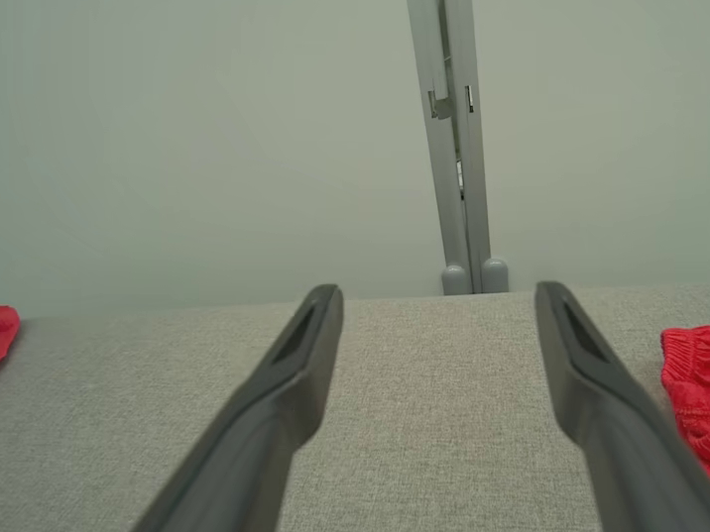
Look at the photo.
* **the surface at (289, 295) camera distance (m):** 0.774
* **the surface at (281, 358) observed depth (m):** 0.091
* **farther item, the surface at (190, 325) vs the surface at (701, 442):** surface at (190, 325)
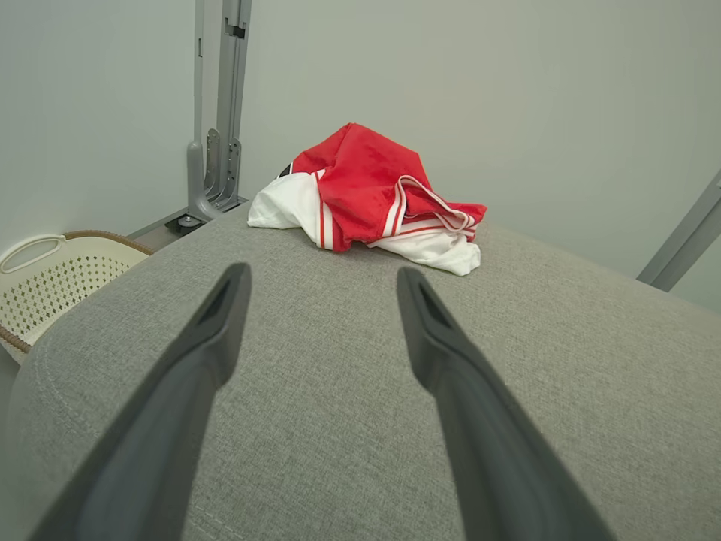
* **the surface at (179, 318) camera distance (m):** 0.243
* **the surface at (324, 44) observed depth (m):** 0.639
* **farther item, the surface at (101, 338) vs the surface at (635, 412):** surface at (635, 412)
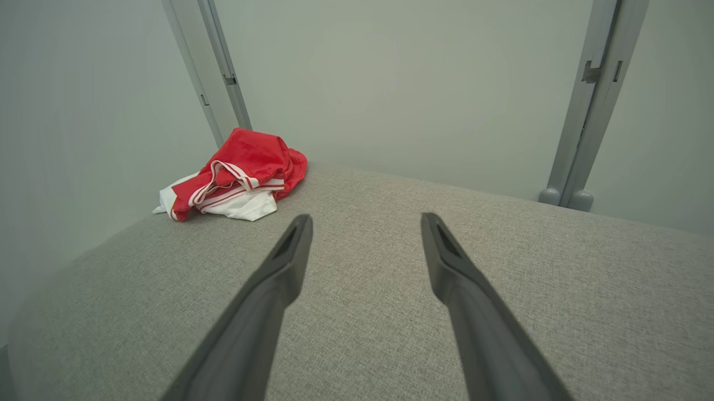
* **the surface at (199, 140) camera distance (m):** 0.803
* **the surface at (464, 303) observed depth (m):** 0.072
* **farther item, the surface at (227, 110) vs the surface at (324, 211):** surface at (227, 110)
